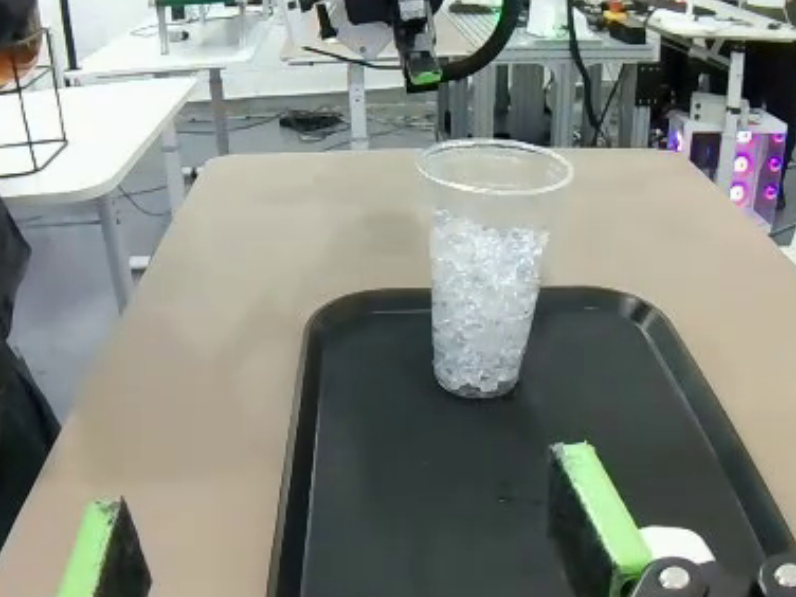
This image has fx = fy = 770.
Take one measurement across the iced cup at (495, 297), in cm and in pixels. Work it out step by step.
Physical size ≈ 15.8 cm
Edges: (495, 140), (495, 394)
Apparent size = 394 - 140 = 254 px
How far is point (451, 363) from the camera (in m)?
0.467
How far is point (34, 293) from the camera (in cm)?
243.7
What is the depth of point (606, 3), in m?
2.439
